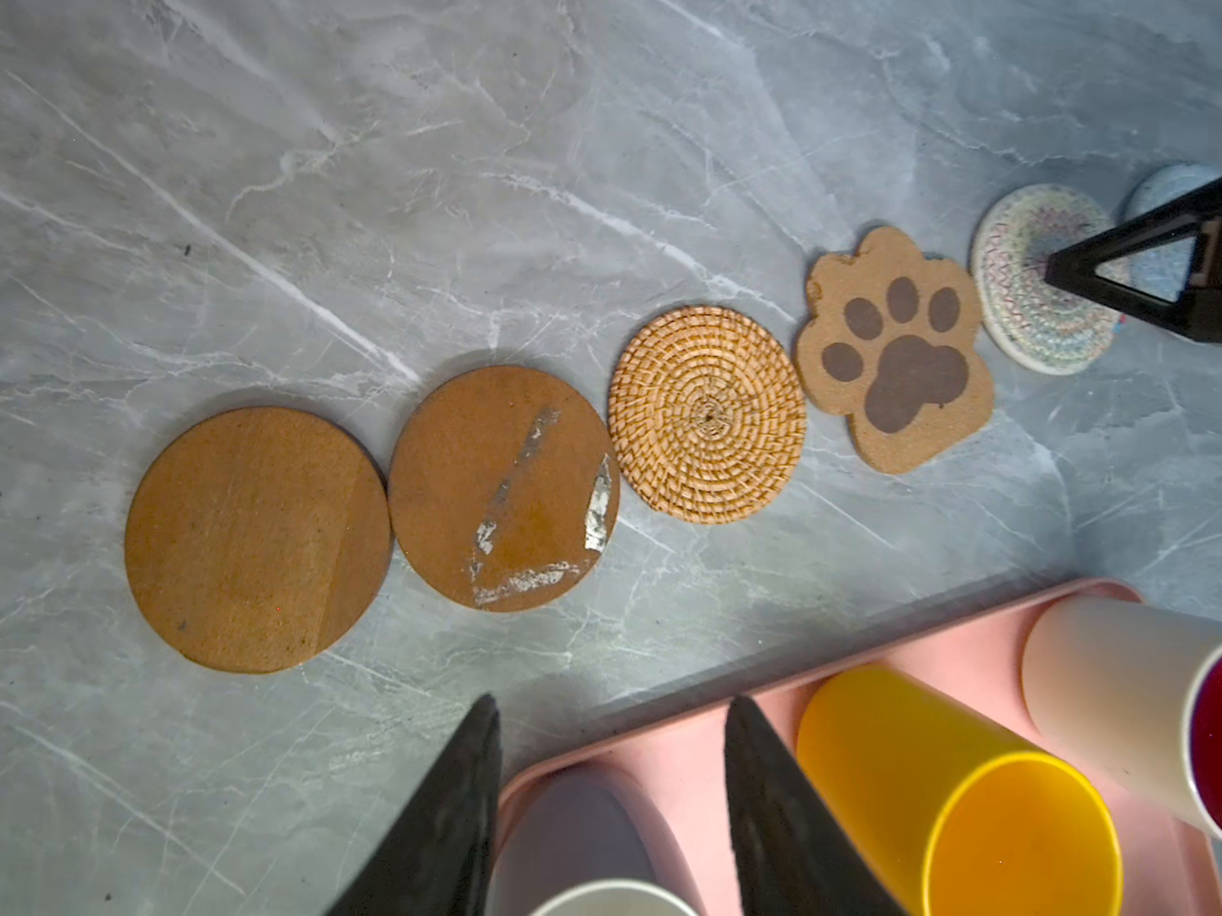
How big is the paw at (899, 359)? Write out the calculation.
Actual size ≈ 11.3 cm
Opposite edges: (849, 256), (944, 449)
Apparent size = √((944 − 849)² + (449 − 256)²) = 215 px
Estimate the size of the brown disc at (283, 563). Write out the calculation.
Actual size ≈ 10.8 cm
Opposite edges: (167, 447), (348, 628)
Apparent size = √((348 − 167)² + (628 − 447)²) = 256 px
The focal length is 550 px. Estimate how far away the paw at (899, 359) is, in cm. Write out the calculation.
Depth = focal length × actual size ÷ apparent size = 550 × 11.3 ÷ 215 = 28.9 cm
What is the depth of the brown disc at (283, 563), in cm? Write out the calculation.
Depth = focal length × actual size ÷ apparent size = 550 × 10.8 ÷ 256 = 23.2 cm
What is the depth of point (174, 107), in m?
0.26
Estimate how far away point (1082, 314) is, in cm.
32.4
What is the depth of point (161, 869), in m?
0.24
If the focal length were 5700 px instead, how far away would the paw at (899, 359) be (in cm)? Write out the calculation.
Depth = focal length × actual size ÷ apparent size = 5700 × 11.3 ÷ 215 = 299.6 cm
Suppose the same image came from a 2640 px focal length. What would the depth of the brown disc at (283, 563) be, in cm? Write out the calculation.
Depth = focal length × actual size ÷ apparent size = 2640 × 10.8 ÷ 256 = 111.4 cm
